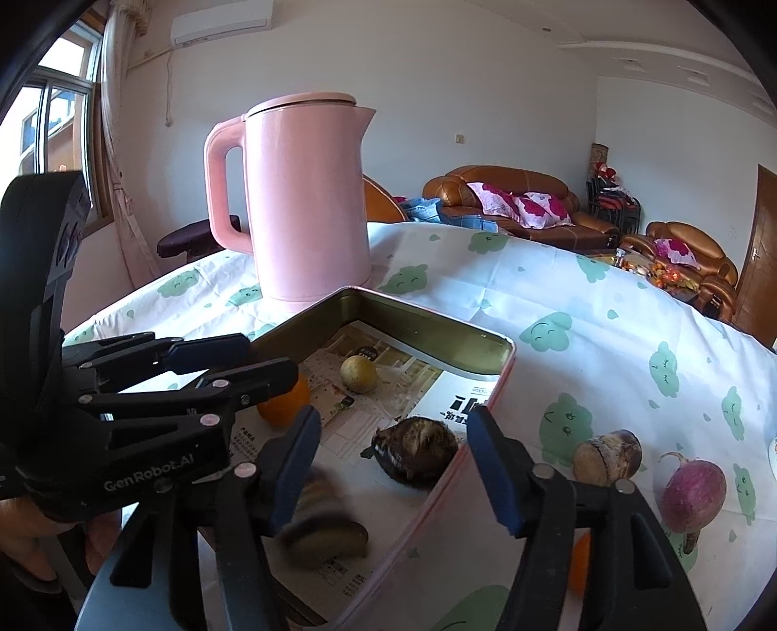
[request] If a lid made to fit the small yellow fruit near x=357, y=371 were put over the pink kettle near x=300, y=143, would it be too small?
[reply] yes
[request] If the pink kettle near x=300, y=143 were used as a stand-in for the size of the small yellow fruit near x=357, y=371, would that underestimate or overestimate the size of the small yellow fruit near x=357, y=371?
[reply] overestimate
